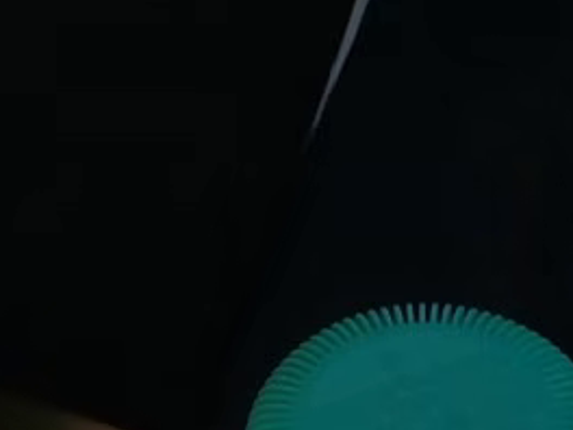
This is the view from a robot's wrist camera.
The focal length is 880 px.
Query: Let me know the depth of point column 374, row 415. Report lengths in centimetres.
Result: About 7.3 centimetres.
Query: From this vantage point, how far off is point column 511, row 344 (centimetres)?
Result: About 7.9 centimetres.
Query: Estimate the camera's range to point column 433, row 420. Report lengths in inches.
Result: About 2.8 inches.
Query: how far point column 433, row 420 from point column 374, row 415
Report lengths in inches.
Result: About 0.2 inches.
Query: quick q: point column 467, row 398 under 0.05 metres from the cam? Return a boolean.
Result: False
